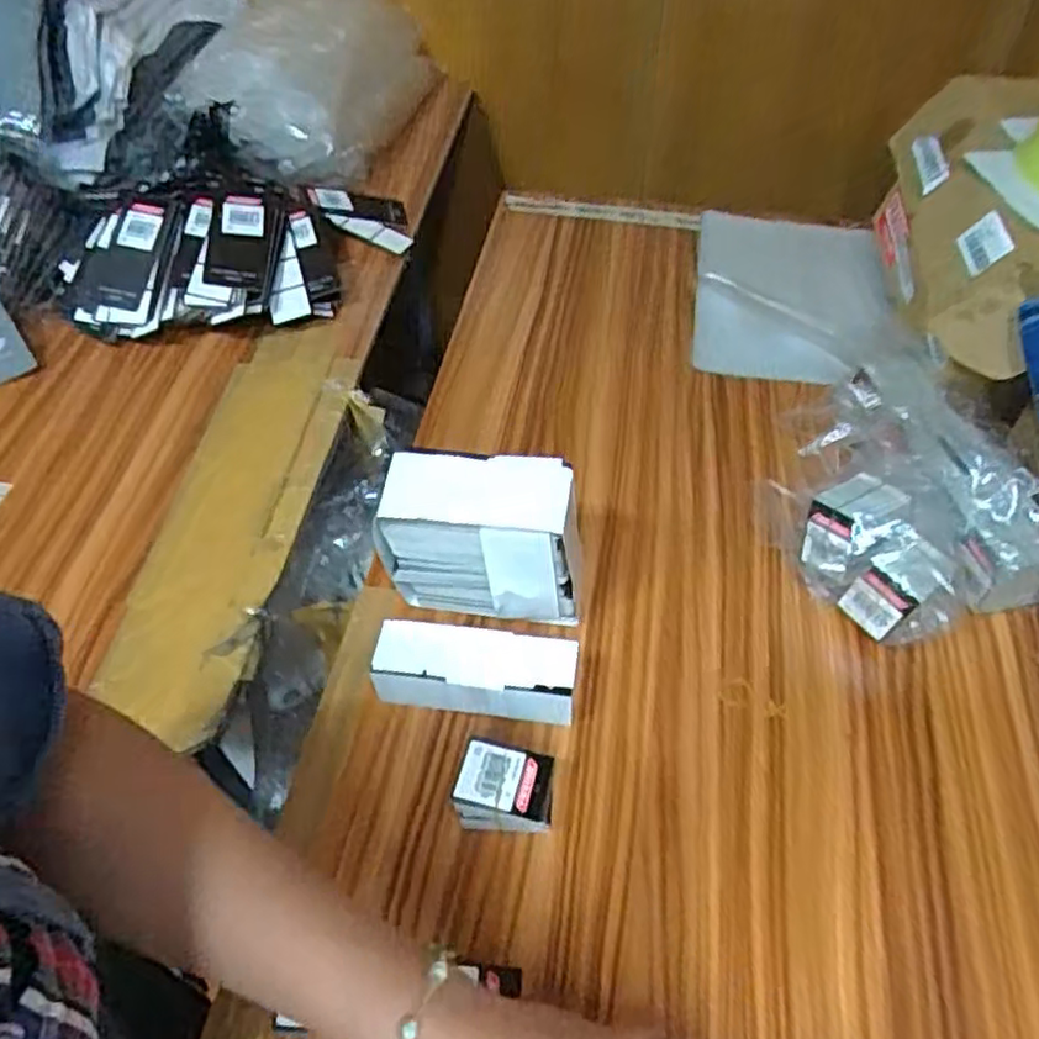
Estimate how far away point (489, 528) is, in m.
0.51
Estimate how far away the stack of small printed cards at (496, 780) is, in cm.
47.6
